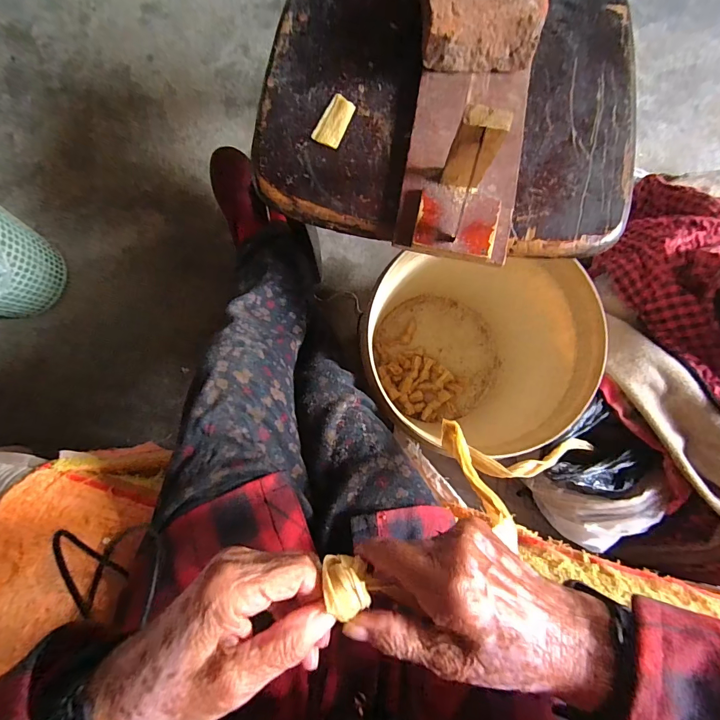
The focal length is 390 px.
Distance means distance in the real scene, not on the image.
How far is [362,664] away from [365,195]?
42.6cm

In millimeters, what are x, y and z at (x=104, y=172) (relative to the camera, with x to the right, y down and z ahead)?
(-577, -423, 886)

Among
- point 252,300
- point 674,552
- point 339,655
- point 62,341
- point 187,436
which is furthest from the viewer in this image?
point 62,341

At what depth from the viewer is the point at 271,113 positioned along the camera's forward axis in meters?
0.438

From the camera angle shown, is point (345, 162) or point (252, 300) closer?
point (345, 162)

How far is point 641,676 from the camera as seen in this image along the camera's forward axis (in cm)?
19.1

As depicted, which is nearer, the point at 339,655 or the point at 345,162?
the point at 339,655

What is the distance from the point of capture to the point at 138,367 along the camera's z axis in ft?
2.751

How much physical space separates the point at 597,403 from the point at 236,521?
46.7 centimetres

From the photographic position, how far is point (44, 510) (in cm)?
40.8

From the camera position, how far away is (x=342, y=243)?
34.57 inches

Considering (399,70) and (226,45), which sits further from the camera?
(226,45)

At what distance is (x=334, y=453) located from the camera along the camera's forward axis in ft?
1.420

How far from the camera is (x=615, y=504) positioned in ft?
1.747

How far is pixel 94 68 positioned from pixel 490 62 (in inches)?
38.78

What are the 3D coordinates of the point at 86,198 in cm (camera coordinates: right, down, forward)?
(-61.3, -36.3, 87.8)

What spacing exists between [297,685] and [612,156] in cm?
58.4

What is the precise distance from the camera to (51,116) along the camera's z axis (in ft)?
2.983

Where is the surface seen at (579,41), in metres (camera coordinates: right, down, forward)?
(0.254, -0.369, 0.454)

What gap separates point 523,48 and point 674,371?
0.429 metres

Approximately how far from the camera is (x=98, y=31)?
0.936 meters

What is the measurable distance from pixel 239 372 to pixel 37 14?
118.7 cm

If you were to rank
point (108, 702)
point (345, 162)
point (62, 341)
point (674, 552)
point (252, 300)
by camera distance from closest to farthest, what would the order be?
point (108, 702)
point (345, 162)
point (252, 300)
point (674, 552)
point (62, 341)
